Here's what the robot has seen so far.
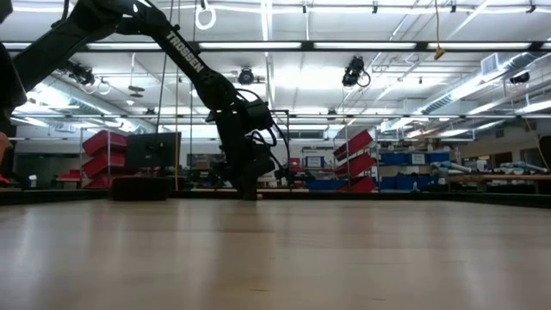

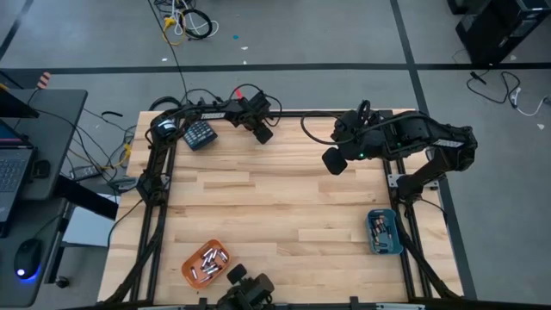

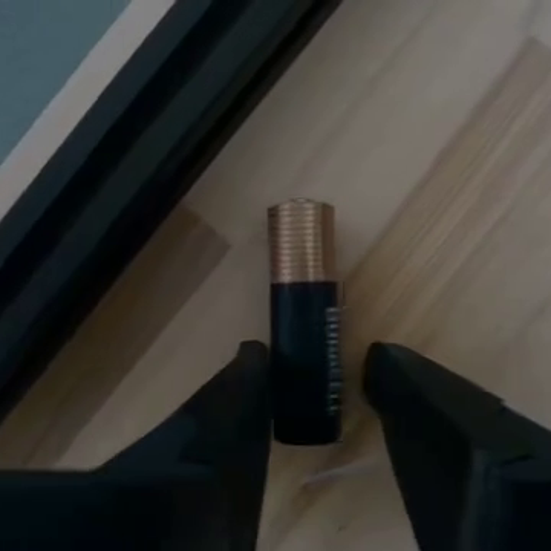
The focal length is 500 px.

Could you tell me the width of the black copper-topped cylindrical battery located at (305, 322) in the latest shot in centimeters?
Roughly 1.3 cm.
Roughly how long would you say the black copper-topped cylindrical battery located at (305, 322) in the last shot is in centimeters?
close to 4.6 cm
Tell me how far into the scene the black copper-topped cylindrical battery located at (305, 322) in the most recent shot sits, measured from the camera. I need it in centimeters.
About 9.3 cm from the camera.
